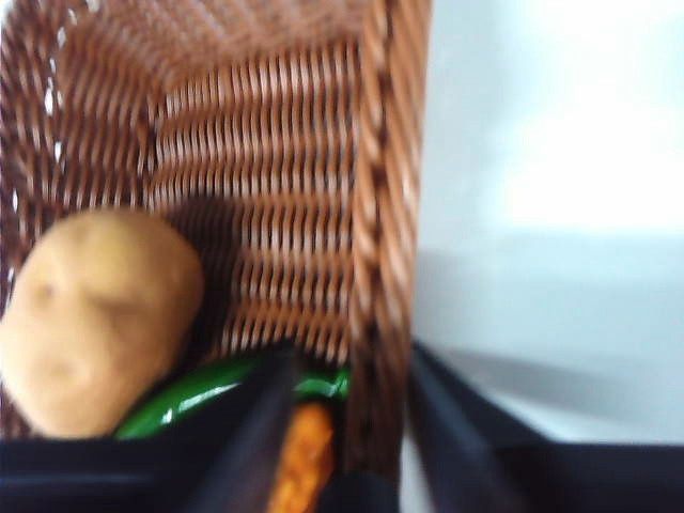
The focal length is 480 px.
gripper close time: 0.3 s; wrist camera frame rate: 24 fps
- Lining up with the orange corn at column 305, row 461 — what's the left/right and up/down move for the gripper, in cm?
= left 1.5 and down 4.0
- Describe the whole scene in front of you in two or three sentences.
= A brown woven basket sits on a pale, shiny surface. Inside it are a tan potato-like item, a glossy green item and a bumpy orange item. Dark, blurry gripper parts cover the bottom edge of the view.
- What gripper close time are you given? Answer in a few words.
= 0.3 s
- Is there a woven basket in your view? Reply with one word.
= Yes
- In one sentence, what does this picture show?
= It shows a close view into a brown wicker basket holding a few food-like items, with dark gripper parts in the foreground.
